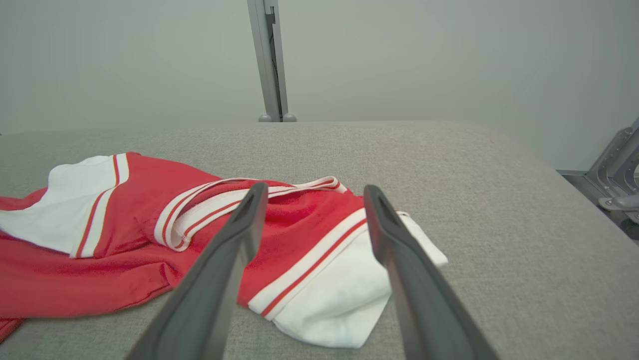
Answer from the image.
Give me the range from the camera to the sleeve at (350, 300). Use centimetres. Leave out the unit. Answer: 17
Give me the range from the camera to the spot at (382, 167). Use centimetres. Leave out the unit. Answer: 30
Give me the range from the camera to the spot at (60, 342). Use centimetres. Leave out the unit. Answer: 16
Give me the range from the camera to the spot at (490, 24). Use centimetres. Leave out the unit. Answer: 53
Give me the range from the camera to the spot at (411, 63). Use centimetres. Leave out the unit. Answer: 59
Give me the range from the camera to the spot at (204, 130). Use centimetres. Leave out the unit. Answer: 40
